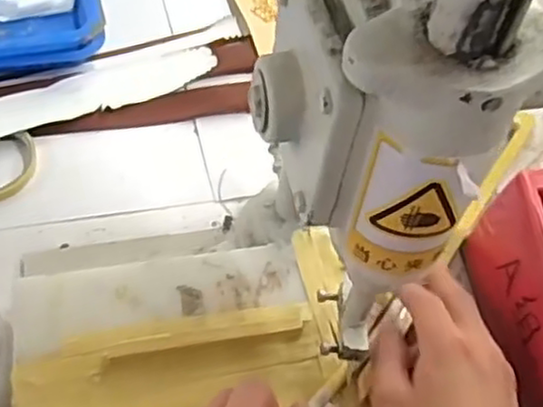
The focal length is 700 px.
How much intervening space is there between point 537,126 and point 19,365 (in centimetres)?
46.0

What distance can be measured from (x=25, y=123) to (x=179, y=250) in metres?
0.194

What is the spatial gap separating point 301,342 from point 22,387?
0.604ft

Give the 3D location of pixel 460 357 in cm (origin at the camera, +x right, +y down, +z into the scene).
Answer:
(10.7, 8.7, 40.8)

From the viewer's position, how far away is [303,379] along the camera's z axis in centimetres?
46.1

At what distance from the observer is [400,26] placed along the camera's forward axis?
0.267 m

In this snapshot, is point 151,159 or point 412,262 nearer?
point 412,262

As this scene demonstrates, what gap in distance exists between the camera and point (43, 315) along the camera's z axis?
46.7 cm

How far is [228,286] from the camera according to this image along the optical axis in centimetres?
50.1

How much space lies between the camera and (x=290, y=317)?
48.6 cm

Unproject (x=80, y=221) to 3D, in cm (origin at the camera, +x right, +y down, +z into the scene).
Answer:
(-16.5, 1.6, 59.5)

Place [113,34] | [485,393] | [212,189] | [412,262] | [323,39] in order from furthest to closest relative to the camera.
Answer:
[113,34] → [212,189] → [485,393] → [412,262] → [323,39]

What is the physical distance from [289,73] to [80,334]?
0.246 meters

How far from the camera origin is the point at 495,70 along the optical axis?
0.844 ft

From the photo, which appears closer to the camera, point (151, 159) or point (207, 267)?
point (207, 267)

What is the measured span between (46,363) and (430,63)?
0.318 metres

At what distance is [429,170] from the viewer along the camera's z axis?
284mm

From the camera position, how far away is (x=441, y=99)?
25.7 centimetres

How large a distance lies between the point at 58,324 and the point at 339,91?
283 mm

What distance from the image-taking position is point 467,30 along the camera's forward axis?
0.249 m

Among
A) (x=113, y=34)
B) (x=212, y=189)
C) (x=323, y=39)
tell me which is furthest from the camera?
(x=113, y=34)

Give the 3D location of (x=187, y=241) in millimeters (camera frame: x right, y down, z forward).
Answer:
(-72, 32, 595)

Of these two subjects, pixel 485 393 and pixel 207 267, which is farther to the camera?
pixel 207 267
